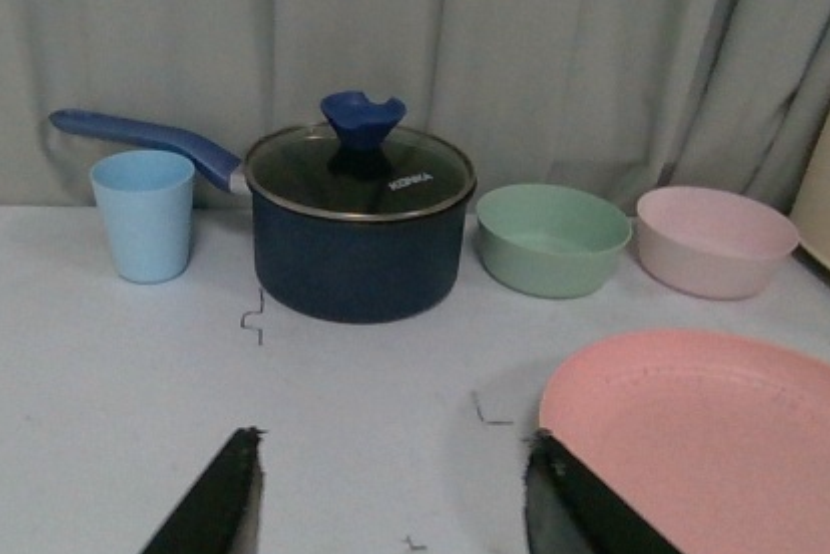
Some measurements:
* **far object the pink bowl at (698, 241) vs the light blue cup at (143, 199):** The pink bowl.
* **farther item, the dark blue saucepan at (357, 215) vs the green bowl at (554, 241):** The green bowl.
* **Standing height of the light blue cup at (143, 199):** 8.6 centimetres.
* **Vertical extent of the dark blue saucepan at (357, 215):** 13.7 centimetres.
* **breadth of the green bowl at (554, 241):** 11.2 centimetres.
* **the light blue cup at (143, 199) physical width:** 6.4 centimetres.
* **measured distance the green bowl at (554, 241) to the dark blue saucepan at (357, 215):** 23.5 centimetres.
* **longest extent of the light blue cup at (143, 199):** 10.1 centimetres.
